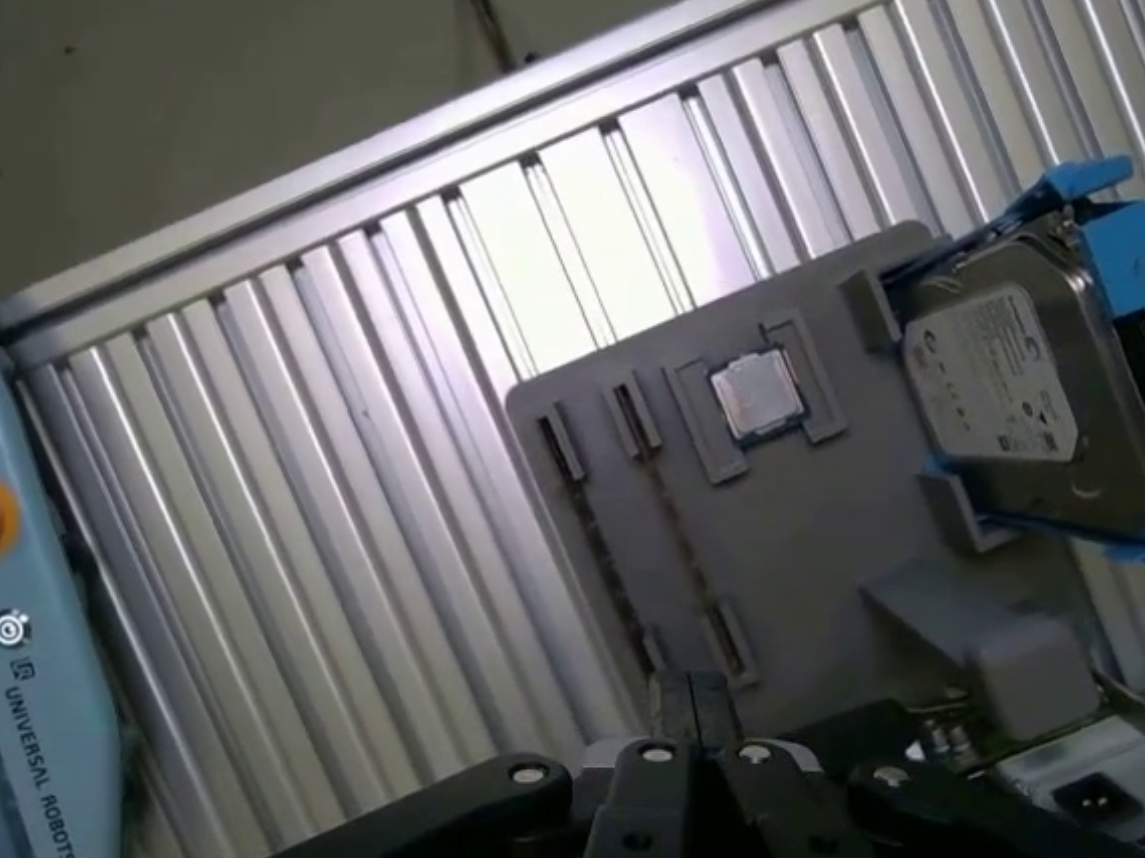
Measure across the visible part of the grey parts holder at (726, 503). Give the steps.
True size ≈ 16.7 cm
Edge pixels: (587, 596), (926, 448)
Size in the image = √((926 − 587)² + (596 − 448)²) = 370 px
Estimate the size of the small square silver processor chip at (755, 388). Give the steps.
True size ≈ 3.5 cm
Edge pixels: (742, 355), (772, 430)
Size in the image = √((772 − 742)² + (430 − 355)²) = 81 px
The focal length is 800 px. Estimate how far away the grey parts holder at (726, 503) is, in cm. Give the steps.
Distance from the camera = focal length × true size / size in the image = 800 × 16.7 / 370 = 36.1 cm
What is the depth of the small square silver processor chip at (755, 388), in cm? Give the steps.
Distance from the camera = focal length × true size / size in the image = 800 × 3.5 / 81 = 34.6 cm
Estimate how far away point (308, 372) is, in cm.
36.5
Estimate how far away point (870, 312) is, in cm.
32.8
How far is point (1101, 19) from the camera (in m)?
0.35
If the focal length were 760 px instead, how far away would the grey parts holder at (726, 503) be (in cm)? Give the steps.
Distance from the camera = focal length × true size / size in the image = 760 × 16.7 / 370 = 34.3 cm
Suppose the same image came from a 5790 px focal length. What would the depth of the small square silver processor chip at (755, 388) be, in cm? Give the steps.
Distance from the camera = focal length × true size / size in the image = 5790 × 3.5 / 81 = 250.2 cm
